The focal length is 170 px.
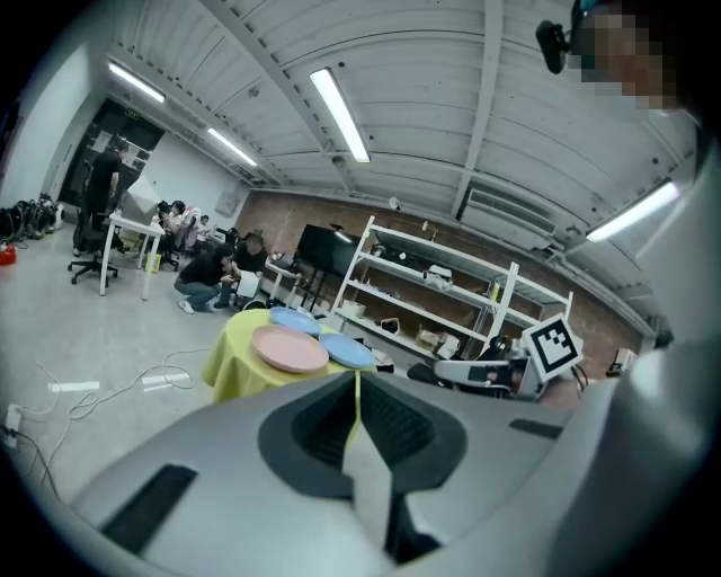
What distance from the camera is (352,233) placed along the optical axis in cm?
305.3

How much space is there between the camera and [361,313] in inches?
95.64

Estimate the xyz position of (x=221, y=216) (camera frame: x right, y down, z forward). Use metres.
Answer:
(-3.962, -2.082, 3.970)

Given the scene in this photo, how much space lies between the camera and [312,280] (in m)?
2.859

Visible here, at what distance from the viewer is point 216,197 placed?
3.639 meters

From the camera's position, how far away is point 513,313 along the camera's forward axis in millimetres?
1610

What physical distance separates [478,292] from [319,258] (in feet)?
8.341

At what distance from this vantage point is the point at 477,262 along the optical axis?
1797mm

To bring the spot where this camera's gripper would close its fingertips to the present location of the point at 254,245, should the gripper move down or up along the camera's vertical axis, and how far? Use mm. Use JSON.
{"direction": "up", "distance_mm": 608}

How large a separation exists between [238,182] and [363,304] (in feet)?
16.877

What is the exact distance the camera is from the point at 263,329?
0.510m

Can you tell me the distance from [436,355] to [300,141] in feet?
12.343

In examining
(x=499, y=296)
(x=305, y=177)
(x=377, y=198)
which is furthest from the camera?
(x=305, y=177)

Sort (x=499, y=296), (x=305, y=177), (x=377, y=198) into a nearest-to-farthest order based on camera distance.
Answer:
(x=499, y=296) < (x=377, y=198) < (x=305, y=177)

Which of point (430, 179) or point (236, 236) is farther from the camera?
point (236, 236)

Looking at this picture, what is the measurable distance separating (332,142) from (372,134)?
27.82 inches

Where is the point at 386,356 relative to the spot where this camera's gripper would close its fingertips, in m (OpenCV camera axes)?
(0.372, 0.829, 1.972)

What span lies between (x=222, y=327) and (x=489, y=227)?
12.274 ft

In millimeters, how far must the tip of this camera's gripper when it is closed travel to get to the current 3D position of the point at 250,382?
397

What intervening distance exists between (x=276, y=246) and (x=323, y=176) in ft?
6.111

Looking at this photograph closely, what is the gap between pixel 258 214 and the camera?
4054 mm

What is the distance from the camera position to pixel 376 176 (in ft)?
8.499

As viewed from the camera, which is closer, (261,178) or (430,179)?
(430,179)

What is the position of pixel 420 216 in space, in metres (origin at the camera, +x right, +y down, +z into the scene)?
(1.066, -1.202, 2.644)

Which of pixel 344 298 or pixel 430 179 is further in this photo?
pixel 344 298

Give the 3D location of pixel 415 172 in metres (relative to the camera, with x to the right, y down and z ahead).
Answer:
(0.854, -1.708, 2.167)

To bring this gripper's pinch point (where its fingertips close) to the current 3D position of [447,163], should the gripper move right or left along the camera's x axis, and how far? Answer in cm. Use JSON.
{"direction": "right", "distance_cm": 105.3}
